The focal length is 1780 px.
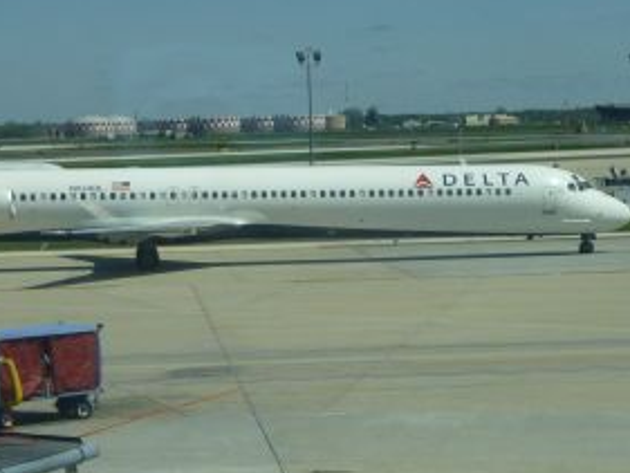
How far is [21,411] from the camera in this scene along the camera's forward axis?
104ft

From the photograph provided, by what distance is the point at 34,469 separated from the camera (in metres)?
16.4

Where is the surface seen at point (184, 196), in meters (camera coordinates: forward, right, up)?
(58.28, -4.26, 1.32)

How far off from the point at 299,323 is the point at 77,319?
20.0ft

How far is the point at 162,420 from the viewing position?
30.0 m

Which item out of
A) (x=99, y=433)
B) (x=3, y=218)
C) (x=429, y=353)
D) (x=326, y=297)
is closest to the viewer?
(x=99, y=433)

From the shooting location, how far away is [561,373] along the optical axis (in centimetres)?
3376

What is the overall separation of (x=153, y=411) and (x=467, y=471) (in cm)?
773

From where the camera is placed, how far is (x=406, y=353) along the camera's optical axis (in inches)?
1455

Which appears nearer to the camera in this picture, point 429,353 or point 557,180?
point 429,353

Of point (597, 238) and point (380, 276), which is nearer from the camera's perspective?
point (380, 276)

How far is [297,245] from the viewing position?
66.3m

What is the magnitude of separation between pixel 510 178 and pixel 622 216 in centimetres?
414

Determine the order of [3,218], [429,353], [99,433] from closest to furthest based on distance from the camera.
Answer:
[99,433] → [429,353] → [3,218]

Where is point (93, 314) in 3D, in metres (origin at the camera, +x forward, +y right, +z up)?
(45.41, -5.68, -2.01)

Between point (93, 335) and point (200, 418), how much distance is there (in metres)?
2.54

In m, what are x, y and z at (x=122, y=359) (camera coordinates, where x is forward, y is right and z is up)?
(37.55, -4.08, -2.61)

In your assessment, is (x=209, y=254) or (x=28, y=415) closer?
(x=28, y=415)

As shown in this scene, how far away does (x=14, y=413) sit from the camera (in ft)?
103

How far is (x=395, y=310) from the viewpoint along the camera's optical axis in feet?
145

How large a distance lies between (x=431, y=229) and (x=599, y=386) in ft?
85.3

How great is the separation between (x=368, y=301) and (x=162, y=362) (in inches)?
417

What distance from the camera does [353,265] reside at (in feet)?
187
